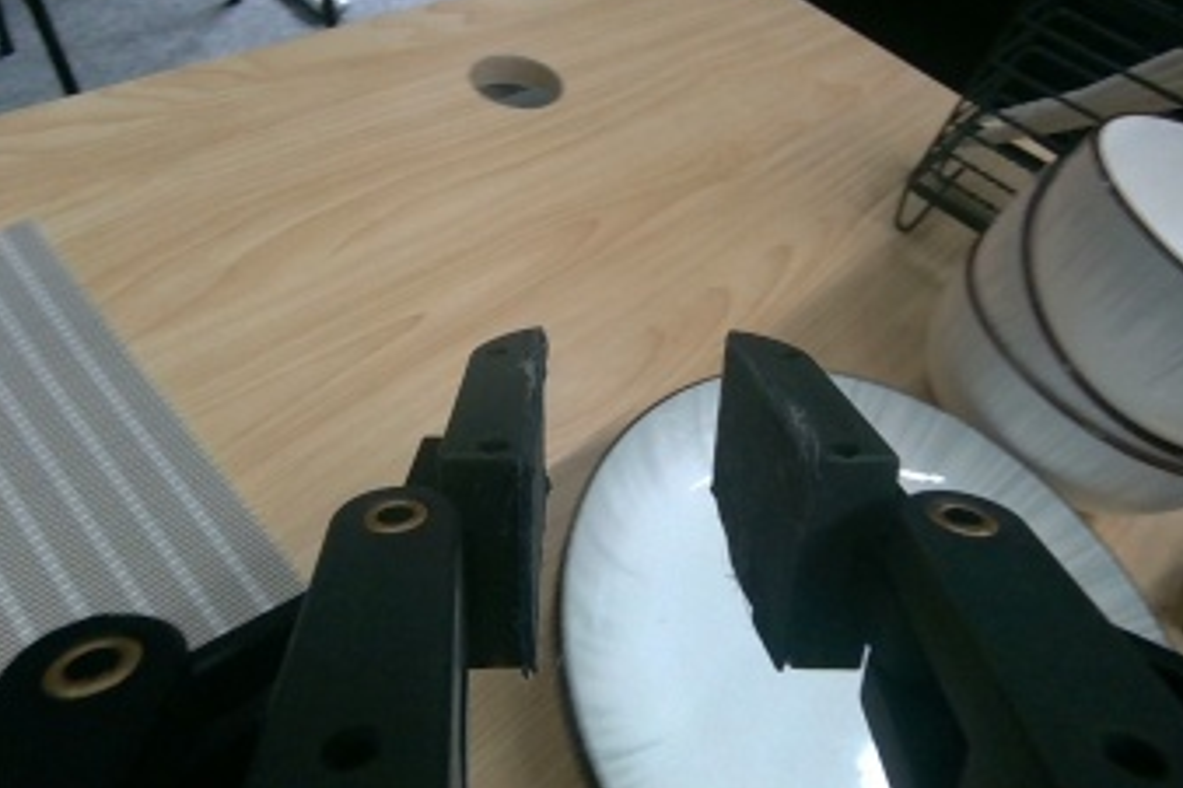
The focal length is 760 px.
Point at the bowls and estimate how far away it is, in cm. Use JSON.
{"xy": [1153, 302], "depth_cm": 19.6}
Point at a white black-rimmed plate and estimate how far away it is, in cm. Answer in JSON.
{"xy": [663, 649], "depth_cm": 21.3}
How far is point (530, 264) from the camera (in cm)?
32.1
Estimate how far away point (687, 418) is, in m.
0.241
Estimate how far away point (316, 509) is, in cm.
23.9
